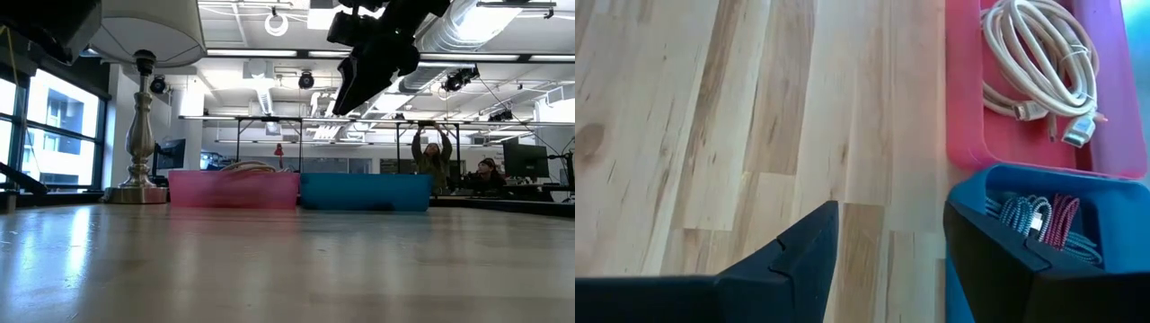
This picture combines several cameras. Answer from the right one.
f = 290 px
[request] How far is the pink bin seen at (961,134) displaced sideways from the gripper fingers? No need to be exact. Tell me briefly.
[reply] 75 mm to the right, roughly.
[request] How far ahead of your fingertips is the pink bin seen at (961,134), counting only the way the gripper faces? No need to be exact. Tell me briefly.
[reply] Estimated 164 mm.
